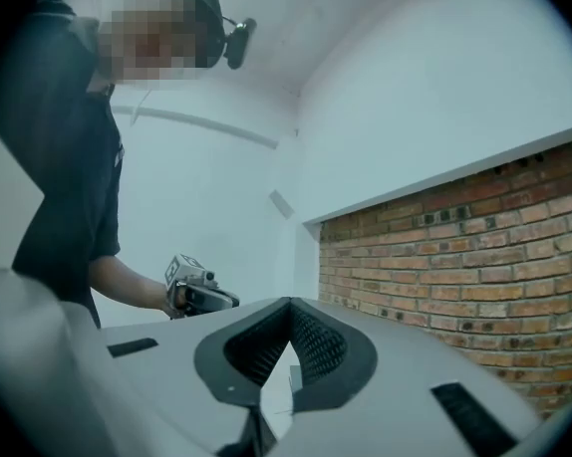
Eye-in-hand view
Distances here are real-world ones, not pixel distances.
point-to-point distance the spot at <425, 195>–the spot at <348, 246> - 50.6 cm.
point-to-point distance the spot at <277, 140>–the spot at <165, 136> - 96.8 cm.
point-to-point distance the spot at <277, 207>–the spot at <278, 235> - 23.0 cm.
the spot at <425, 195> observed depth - 49.5 cm.
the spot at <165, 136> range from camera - 92.9 cm.
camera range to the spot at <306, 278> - 105.5 cm.
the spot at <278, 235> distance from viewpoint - 116.1 cm.
